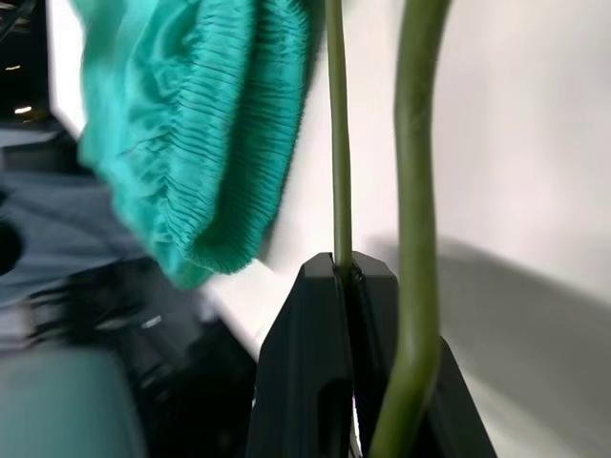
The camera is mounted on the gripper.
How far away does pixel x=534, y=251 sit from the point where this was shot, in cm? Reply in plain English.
Along the camera's viewing axis, pixel x=534, y=251 is 8.8 centimeters out.

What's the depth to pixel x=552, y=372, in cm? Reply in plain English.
Looking through the camera, pixel x=552, y=372 is about 8.8 centimeters away.

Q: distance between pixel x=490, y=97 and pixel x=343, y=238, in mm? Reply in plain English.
As the crow flies, pixel x=490, y=97 to pixel x=343, y=238 is 50 millimeters.

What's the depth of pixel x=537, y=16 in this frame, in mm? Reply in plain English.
Pixel x=537, y=16 is at a depth of 82 millimeters.

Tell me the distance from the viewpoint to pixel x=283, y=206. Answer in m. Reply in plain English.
The distance between the lens and pixel x=283, y=206 is 0.140 meters.

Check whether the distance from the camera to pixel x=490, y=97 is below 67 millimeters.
No

